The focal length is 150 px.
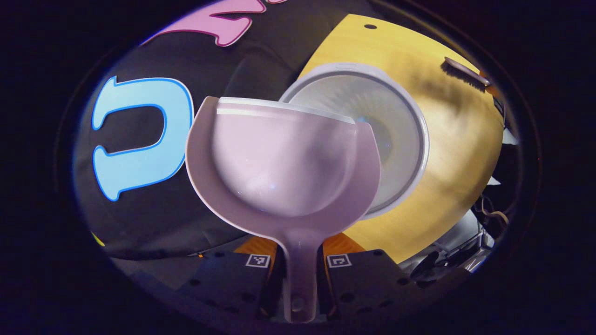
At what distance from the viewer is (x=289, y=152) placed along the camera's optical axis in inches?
5.80

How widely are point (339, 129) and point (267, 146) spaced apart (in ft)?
0.28

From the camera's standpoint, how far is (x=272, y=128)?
0.14 metres

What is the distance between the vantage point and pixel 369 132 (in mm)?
154

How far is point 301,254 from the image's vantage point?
0.09m

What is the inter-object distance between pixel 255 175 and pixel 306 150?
58 millimetres

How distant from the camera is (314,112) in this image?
6.03 inches

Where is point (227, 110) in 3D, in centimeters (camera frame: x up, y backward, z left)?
(7.1, -13.3, 7.3)

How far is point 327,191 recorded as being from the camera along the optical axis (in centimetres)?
15.0

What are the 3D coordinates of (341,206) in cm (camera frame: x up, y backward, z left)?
(-4.0, -13.8, -4.3)

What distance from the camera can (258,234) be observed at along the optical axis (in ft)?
0.33

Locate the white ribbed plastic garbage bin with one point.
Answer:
(396,135)

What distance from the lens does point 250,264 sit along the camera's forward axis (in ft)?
0.21

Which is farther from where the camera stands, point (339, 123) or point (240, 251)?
point (339, 123)

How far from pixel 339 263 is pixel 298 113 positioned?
155mm

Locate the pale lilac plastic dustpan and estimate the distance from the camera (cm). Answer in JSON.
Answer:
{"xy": [284, 163], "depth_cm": 14.5}

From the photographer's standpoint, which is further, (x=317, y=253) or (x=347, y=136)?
(x=347, y=136)

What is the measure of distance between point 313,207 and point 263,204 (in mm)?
49
